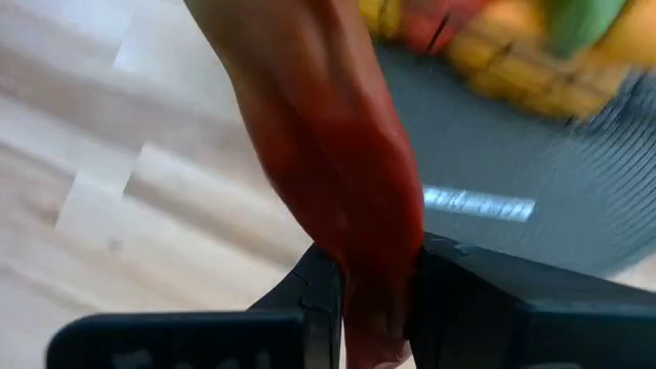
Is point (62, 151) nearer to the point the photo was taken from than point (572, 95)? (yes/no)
No
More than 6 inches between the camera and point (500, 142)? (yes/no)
Yes
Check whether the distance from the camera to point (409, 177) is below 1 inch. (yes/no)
No
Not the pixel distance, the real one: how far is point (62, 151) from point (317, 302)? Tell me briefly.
About 11.6 inches apart.
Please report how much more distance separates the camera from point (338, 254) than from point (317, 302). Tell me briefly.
0.9 inches.
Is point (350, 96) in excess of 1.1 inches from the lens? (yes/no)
Yes
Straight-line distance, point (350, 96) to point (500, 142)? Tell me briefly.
Roughly 8.2 inches in a straight line.
